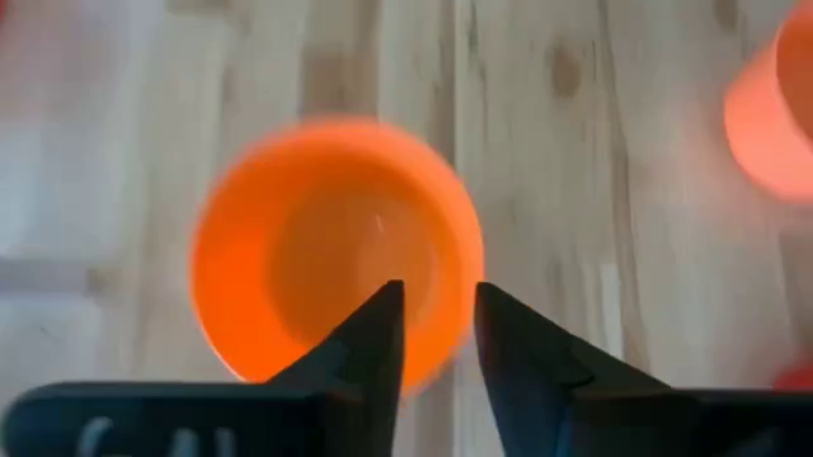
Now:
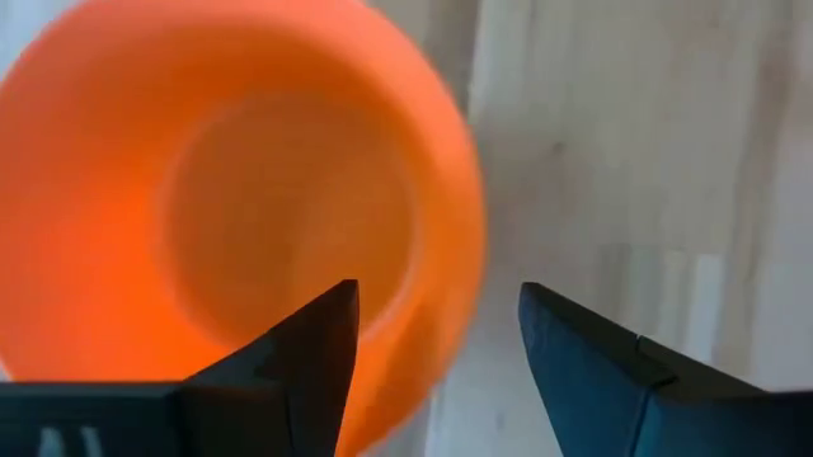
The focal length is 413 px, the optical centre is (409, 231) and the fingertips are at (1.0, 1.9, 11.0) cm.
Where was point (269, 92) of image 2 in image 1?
[339, 182]
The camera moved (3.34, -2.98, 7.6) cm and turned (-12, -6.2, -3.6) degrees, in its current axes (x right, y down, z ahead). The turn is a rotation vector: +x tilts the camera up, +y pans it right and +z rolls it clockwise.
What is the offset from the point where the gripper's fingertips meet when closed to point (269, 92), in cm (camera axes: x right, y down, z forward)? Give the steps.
Same point in image 1: (339, 182)
Lens distortion: small
With the camera's turn undone = (339, 182) rotated by (12, 6.2, 3.6) degrees = (388, 89)
Parallax in x = 388 - 269 = 119 px
Pixels from centre = 388 - 409 = -21 px
Depth = (focal length · move right - pixels from centre · move ahead) / parallax = (413 · 3.34 - (-21) · 7.6) / 119 = (1379.42 - (-159.6)) / 119 = 1539.02 / 119 = 12.9 cm
Right of the camera = (x - centre x) · depth / focal length = (269 - 409) · 12.9 / 413 = -4.4 cm
Down from the camera = (y - centre y) · depth / focal length = (92 - 231) · 12.9 / 413 = -4.3 cm
From the fingertips = (right, down, depth) - fingertips = (-4.4, -4.3, 12.9) - (1.0, 1.9, 11.0) = (-5.4, -6.2, 1.9) cm
If I closed now, would that point be between the fingertips? no
